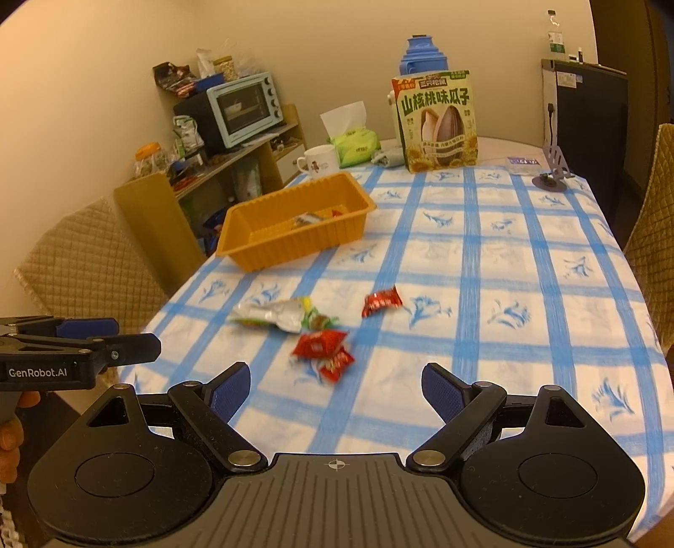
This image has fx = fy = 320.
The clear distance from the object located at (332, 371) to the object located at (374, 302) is 68 millimetres.
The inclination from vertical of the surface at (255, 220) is 15 degrees.
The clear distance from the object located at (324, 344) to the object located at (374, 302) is 48 millimetres.
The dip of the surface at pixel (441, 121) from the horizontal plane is 90 degrees.
